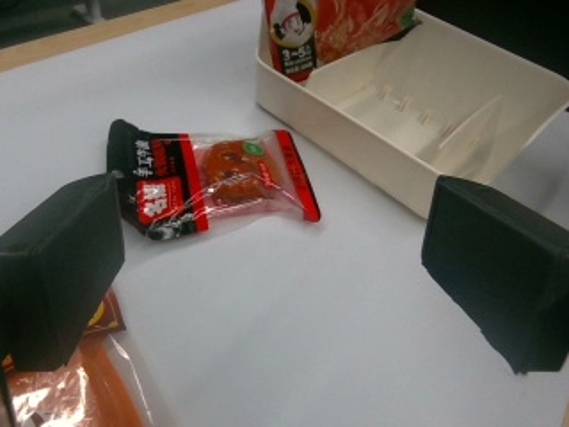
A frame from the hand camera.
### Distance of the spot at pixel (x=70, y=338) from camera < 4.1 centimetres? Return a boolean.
false

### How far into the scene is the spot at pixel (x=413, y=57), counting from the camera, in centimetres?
38.8 centimetres

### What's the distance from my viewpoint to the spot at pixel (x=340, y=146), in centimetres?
32.9 centimetres

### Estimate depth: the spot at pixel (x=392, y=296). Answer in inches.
10.6 inches

